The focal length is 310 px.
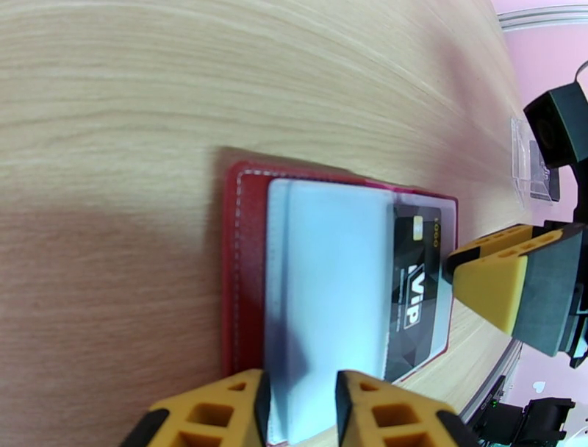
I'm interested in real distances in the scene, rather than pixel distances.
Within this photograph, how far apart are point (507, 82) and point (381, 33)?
388 millimetres

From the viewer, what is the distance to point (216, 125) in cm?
8.5

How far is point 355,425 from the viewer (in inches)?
2.44

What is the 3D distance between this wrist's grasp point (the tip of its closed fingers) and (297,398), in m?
0.011

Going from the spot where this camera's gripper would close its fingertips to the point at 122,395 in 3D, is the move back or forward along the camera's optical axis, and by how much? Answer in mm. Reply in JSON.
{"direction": "back", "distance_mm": 23}

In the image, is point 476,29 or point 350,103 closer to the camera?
point 350,103

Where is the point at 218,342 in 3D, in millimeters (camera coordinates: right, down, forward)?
(-24, 34, 88)

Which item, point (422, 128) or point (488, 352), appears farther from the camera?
point (488, 352)

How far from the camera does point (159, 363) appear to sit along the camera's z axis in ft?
0.248

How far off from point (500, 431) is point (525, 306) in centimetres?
35.7

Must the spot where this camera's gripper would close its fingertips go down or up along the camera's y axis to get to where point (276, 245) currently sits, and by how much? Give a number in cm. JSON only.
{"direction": "up", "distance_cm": 4.4}

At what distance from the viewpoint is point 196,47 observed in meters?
0.078

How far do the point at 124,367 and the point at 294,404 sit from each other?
2.27 inches

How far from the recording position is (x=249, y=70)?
0.090m

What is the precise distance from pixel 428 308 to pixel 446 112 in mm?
129

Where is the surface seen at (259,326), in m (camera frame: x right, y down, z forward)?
(-0.011, 0.029, 0.089)

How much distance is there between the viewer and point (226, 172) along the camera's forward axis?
88 mm

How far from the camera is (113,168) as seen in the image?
67mm

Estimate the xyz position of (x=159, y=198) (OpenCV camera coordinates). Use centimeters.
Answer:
(-3.6, -0.8, 7.6)

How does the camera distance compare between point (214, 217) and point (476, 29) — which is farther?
point (476, 29)

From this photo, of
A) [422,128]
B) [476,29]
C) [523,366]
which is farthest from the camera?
[523,366]

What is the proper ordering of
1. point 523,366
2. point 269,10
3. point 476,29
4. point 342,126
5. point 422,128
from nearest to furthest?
1. point 269,10
2. point 342,126
3. point 422,128
4. point 476,29
5. point 523,366

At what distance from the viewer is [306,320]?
3.79 inches

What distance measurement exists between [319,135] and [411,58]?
0.100 m

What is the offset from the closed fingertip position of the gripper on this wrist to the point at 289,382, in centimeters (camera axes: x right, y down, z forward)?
(-0.5, 0.2, 0.3)

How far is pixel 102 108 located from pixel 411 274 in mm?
137

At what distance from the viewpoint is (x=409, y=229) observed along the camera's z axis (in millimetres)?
131
